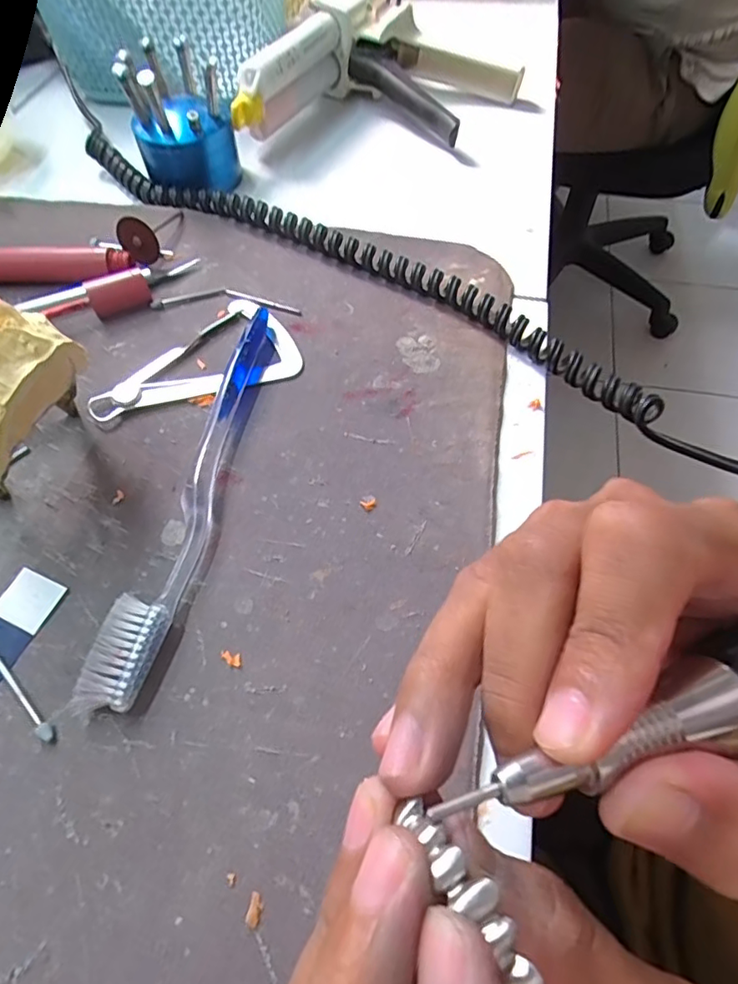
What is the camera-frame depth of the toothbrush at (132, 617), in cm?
23.0
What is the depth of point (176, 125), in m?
0.315
